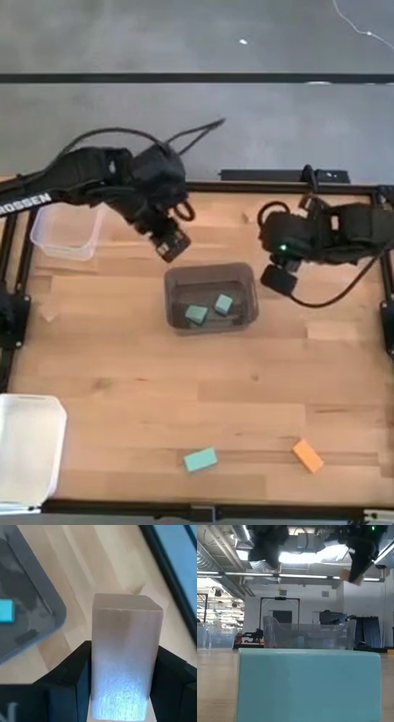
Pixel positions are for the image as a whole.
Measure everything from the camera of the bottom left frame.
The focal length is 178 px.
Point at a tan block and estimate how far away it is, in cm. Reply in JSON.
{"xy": [126, 656], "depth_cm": 7.8}
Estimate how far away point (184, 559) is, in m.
1.550
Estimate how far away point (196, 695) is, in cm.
5.2
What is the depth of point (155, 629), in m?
0.073
